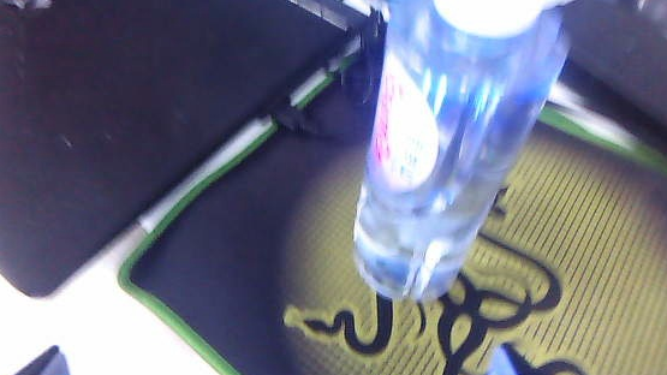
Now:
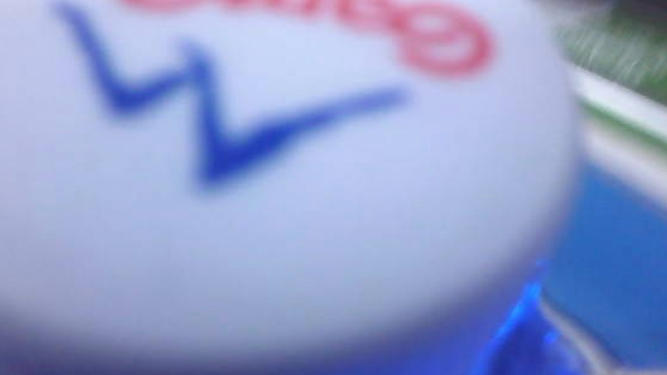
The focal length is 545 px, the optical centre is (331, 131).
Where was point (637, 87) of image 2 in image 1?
out of view
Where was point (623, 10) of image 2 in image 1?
out of view
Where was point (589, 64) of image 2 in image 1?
out of view
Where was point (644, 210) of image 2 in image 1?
out of view
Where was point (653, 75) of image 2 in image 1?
out of view
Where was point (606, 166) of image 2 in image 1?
out of view
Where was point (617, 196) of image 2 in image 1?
out of view
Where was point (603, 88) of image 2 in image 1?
out of view
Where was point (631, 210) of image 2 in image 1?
out of view
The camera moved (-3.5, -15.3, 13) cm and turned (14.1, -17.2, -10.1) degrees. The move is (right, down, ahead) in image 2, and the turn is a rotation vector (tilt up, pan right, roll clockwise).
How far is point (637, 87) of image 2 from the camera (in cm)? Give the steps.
In image 1: out of view, so can't triangulate
Estimated depth: about 33.4 cm
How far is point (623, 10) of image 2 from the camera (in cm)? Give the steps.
In image 1: out of view, so can't triangulate
Estimated depth: about 42.7 cm
